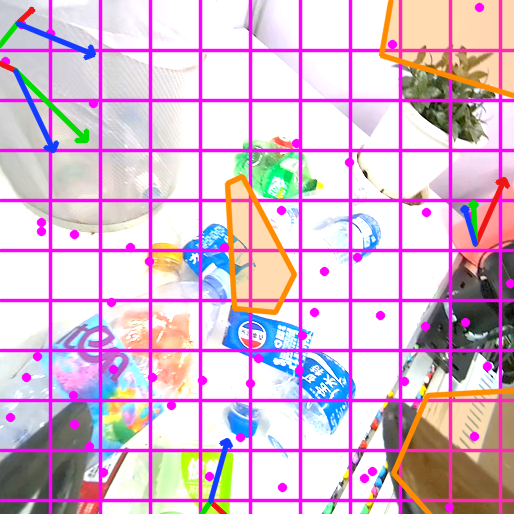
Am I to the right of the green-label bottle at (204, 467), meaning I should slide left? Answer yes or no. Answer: yes
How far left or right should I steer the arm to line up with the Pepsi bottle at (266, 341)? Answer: right: 28 mm
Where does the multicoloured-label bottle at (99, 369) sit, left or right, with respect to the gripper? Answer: left
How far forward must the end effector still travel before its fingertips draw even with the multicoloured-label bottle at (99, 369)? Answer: 90 mm
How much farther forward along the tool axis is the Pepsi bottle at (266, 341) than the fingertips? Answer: 157 mm
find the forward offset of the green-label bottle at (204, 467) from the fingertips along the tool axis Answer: 70 mm
